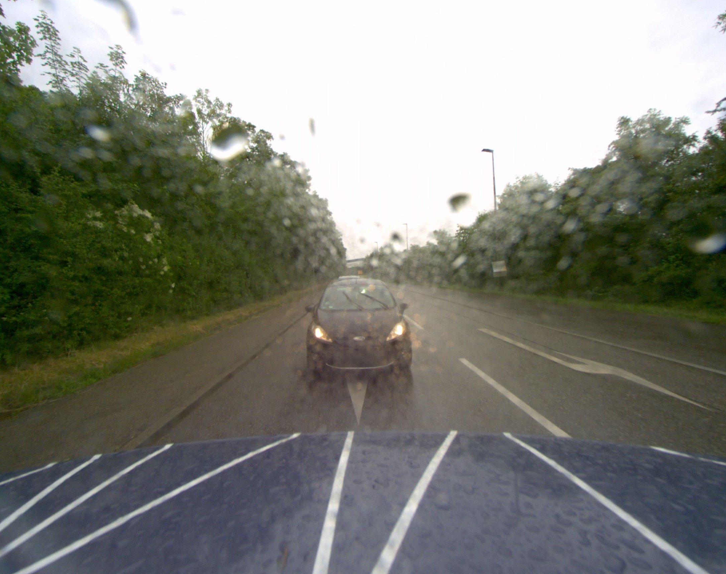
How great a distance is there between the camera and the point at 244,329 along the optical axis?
1007 cm

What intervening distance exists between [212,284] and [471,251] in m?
21.6

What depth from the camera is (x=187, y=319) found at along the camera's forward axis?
29.3 feet

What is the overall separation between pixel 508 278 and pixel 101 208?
74.1 ft

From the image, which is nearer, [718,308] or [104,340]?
[104,340]

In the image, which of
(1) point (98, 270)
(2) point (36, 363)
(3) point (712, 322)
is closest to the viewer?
(2) point (36, 363)

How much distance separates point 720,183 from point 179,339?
53.6ft

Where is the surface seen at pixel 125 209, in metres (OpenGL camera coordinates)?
(-6.41, 2.10, -7.88)

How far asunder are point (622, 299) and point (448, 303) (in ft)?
22.4

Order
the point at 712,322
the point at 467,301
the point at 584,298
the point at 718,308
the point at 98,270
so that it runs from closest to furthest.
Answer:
the point at 98,270 → the point at 712,322 → the point at 718,308 → the point at 584,298 → the point at 467,301

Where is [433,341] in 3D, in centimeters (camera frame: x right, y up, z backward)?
(170, -131, -752)

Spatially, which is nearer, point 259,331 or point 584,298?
point 259,331

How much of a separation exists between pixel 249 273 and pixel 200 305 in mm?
5281

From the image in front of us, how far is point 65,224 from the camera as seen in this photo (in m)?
5.75

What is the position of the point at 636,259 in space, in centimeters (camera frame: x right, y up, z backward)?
(1052, 108, -1215)

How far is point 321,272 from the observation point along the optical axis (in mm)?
47158

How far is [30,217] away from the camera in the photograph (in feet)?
16.7

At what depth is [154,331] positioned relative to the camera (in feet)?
26.1

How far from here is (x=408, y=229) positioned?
51005 mm

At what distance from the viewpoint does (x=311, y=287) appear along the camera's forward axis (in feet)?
113

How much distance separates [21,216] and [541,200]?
20.7 m

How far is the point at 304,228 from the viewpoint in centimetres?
2689

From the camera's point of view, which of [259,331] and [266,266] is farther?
[266,266]
